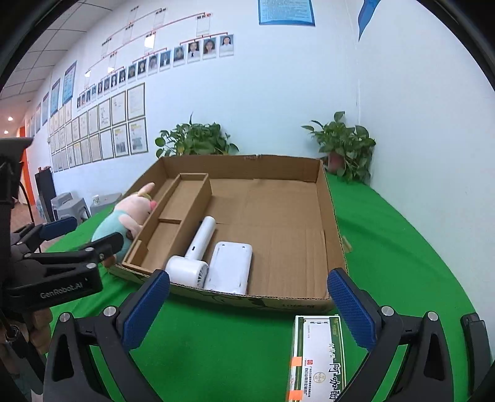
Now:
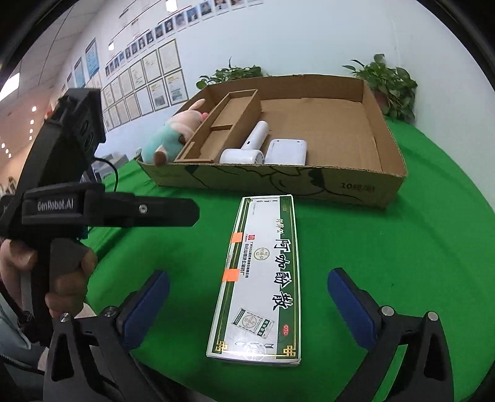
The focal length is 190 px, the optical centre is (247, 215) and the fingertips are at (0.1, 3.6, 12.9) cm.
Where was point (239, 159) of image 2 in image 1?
[184, 272]
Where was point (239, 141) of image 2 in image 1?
[187, 239]
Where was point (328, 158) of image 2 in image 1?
[273, 262]
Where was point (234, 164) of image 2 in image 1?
[177, 284]
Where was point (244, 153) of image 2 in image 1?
[189, 264]
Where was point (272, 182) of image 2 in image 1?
[214, 299]
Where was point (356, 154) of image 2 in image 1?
[303, 256]
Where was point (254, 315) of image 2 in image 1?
out of view
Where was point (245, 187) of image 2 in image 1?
[188, 295]
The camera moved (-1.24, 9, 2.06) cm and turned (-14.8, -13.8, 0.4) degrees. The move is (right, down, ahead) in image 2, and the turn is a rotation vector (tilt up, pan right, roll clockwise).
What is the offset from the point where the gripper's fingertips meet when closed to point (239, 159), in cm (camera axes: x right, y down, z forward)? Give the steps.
Match in image 1: (184, 272)
Lens distortion: too large to triangulate
Depth ≈ 25.5 cm
Right of the camera ≈ -1.0 cm
Down from the camera ≈ -7.8 cm
Offset = (right, down, depth) − fingertips = (-1.0, -7.8, 25.5) − (0.1, 3.6, 12.9) = (-1.1, -11.4, 12.6) cm
Between the fingers? no
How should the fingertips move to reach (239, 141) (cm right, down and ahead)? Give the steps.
Match in image 1: (187, 239)
Lens distortion: too large to triangulate
Depth ≈ 32.1 cm
Right of the camera ≈ -1.3 cm
Down from the camera ≈ -13.2 cm
Offset = (right, down, depth) − fingertips = (-1.3, -13.2, 32.1) − (0.1, 3.6, 12.9) = (-1.4, -16.8, 19.2) cm
Between the fingers? no
